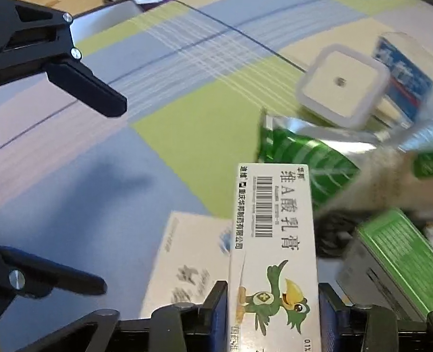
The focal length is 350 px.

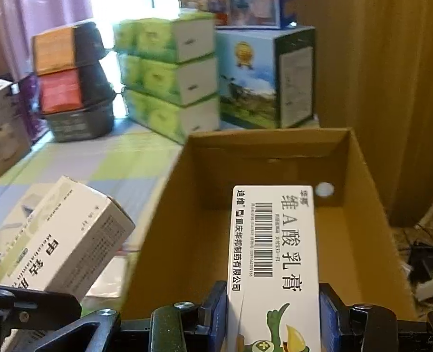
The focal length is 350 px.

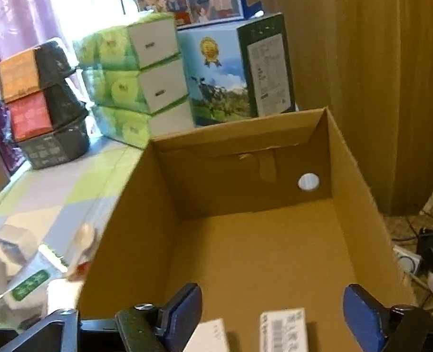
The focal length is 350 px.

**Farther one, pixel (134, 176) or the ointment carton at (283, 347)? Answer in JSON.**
{"estimate": "pixel (134, 176)"}

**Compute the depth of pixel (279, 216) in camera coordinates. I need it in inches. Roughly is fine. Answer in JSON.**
{"estimate_in": 18}

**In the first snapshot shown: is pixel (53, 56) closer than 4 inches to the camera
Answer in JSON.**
{"estimate": false}

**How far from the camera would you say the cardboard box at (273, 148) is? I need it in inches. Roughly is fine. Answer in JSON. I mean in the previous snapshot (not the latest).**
{"estimate_in": 18}

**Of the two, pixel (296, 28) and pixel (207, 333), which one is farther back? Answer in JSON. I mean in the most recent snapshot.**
{"estimate": "pixel (296, 28)"}

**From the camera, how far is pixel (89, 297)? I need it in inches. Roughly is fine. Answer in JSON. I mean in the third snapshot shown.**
{"estimate_in": 9}

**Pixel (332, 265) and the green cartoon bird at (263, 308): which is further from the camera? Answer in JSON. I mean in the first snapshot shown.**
{"estimate": "pixel (332, 265)"}

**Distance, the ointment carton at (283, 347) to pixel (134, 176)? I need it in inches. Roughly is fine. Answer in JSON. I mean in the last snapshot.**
{"estimate_in": 9}

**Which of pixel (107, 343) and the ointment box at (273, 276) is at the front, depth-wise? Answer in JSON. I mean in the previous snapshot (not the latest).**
{"estimate": "pixel (107, 343)"}

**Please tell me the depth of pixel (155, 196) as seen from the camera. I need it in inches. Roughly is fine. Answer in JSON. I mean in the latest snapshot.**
{"estimate_in": 16}

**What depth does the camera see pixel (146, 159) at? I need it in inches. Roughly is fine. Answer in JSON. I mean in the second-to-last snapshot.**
{"estimate_in": 27}

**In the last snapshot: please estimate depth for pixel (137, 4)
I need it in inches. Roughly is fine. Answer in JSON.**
{"estimate_in": 25}

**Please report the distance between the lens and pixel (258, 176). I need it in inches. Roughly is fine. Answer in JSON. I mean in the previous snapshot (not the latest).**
{"estimate_in": 19}

